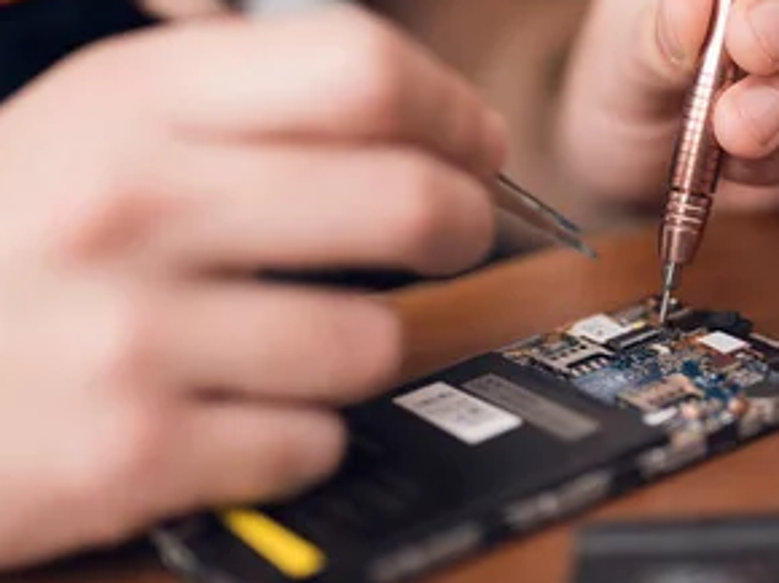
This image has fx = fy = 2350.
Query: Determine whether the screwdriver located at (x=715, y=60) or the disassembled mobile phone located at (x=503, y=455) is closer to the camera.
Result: The disassembled mobile phone.
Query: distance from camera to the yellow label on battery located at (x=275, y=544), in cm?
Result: 40.1 centimetres.
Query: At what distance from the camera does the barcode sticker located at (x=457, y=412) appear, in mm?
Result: 439 millimetres.
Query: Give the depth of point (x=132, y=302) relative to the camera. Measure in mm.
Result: 398 millimetres.
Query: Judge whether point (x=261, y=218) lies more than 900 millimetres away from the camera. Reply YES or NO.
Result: NO.
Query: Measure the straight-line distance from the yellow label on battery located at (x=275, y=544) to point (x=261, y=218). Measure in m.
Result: 0.055 metres.
